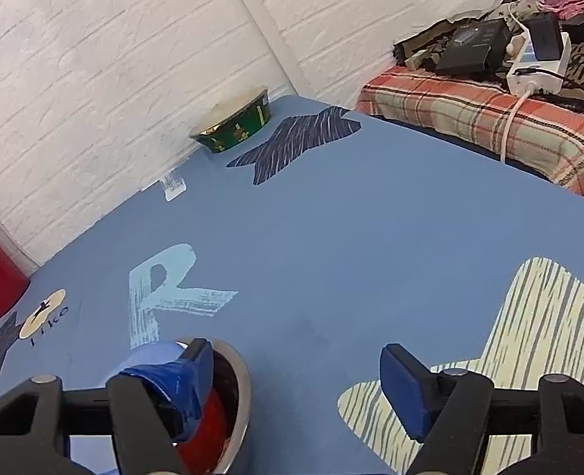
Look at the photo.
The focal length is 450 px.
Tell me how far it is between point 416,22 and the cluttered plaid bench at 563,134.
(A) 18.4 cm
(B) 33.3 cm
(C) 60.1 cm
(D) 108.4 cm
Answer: C
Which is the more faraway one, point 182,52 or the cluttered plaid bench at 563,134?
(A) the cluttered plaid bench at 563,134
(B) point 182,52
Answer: B
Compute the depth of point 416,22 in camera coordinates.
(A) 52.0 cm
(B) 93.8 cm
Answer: B
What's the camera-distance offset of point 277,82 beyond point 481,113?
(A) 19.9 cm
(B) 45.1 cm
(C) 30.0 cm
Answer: C
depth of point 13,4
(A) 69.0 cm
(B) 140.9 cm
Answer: A
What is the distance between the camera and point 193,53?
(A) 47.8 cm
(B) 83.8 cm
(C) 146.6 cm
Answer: B
